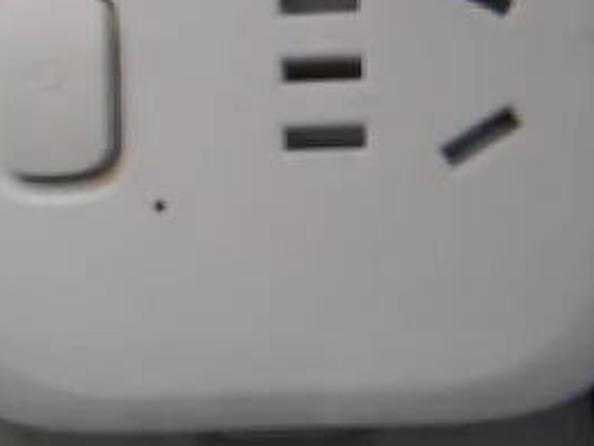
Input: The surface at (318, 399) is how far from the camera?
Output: roughly 3.8 in
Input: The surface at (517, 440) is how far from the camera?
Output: roughly 4.1 in
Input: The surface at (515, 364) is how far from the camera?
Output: roughly 3.8 in
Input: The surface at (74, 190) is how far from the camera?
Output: roughly 3.8 in
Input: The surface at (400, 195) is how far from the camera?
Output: roughly 3.7 in
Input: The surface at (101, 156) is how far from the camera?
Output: roughly 3.7 in
